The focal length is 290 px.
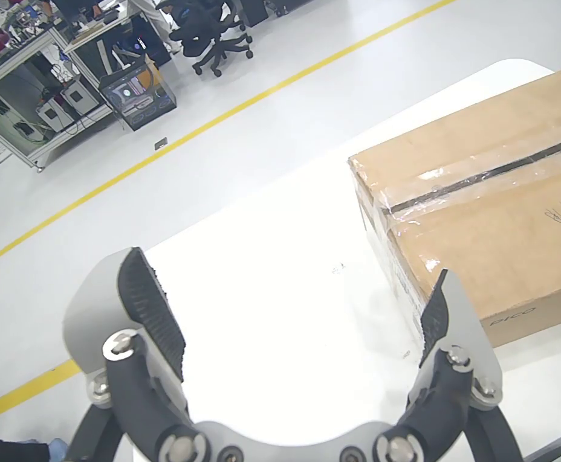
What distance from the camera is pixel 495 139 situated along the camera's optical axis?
0.296 m

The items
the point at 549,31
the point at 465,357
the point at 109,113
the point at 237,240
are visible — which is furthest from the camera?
the point at 109,113

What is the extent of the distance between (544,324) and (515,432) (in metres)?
0.124

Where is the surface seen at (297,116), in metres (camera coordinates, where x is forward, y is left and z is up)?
(1.952, -0.114, 0.747)

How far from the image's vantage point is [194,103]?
2658 mm

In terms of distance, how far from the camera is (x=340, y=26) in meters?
2.591

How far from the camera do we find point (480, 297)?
22.0 centimetres

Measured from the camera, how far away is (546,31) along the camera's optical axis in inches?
64.84

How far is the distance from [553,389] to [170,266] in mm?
645

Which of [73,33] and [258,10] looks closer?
[73,33]

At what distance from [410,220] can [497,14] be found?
102.91 inches

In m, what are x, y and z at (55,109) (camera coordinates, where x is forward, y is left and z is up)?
(2.862, 2.170, 1.182)

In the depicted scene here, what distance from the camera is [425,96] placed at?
1627 mm

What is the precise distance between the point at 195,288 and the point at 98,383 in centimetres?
49.9

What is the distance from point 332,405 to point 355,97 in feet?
6.180

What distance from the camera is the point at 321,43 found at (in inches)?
99.33

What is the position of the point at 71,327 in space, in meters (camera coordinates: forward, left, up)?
(0.081, 0.060, -0.027)

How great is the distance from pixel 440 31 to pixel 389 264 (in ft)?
7.914

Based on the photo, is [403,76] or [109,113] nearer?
[403,76]

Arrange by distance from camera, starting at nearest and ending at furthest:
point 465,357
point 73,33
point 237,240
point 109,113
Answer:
point 465,357 < point 237,240 < point 73,33 < point 109,113

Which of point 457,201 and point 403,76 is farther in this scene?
point 403,76

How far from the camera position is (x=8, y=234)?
2.507 metres

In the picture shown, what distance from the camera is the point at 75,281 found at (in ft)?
5.746
